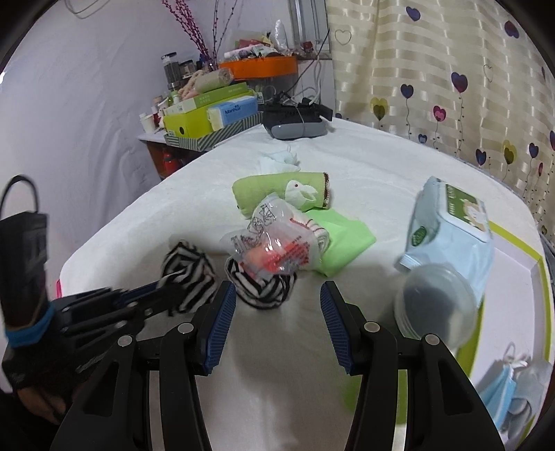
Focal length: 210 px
Q1. What distance is the flat green cloth at x=341, y=238 from the camera at?
A. 18in
B. 4in
C. 2in
D. 9in
A1. D

Q2. Which of these two is further from the camera: the cluttered shelf at x=208, y=114, the white crumpled cloth at x=280, y=160?
A. the white crumpled cloth
B. the cluttered shelf
A2. B

Q3. The grey headset at x=298, y=127 is how far from the camera?
A. 16in
B. 24in
A3. A

Q4. What's the camera's distance to the pale blue wipes pack at x=451, y=228?
A. 2in
B. 5in
C. 3in
D. 10in
A4. B

Q5. In three-dimensional space, how far apart are the pale blue wipes pack at x=451, y=228 and the cluttered shelf at x=208, y=114?
A. 24in
B. 50in
A5. A

